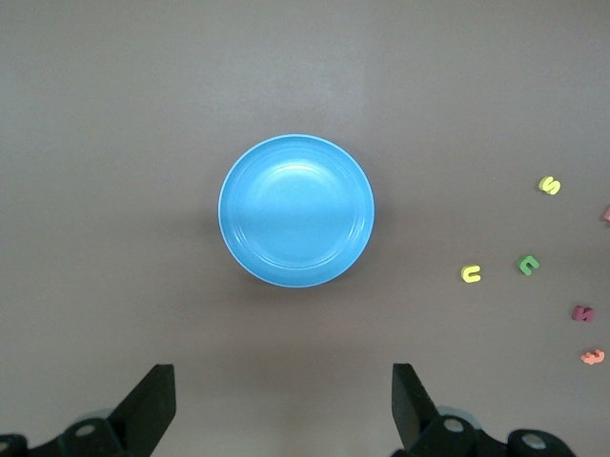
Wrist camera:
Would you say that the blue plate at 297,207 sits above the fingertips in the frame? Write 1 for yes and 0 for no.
1.
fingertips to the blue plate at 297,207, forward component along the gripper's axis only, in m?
Something like 0.324 m.
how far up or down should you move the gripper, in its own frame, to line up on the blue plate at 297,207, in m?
It's 0.067 m up.
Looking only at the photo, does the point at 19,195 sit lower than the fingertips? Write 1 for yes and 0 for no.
0.
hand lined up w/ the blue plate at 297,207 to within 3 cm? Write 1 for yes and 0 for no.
0
